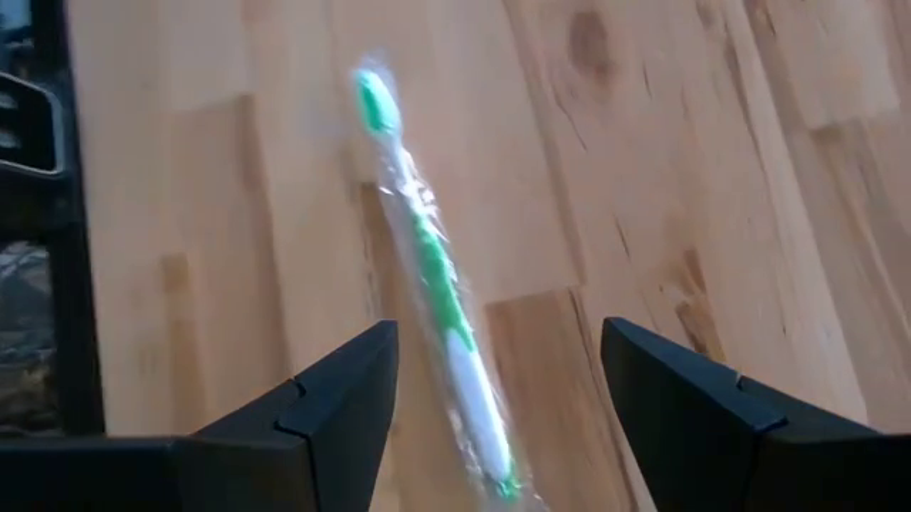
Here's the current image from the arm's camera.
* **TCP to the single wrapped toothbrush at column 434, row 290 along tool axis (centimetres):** 8.3
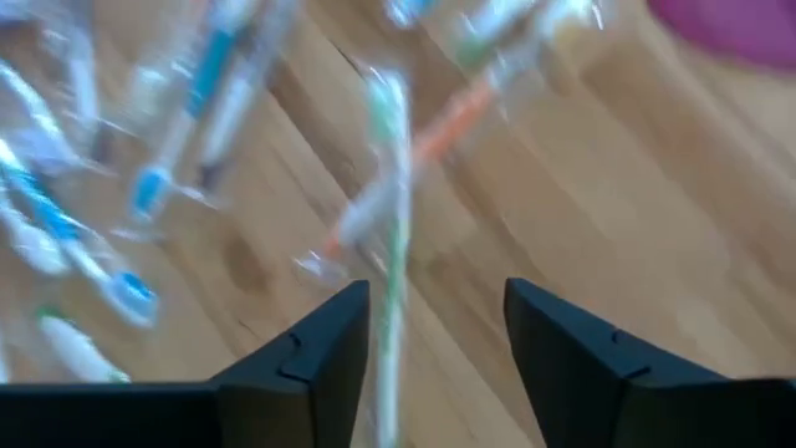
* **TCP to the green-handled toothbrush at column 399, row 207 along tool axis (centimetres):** 9.5
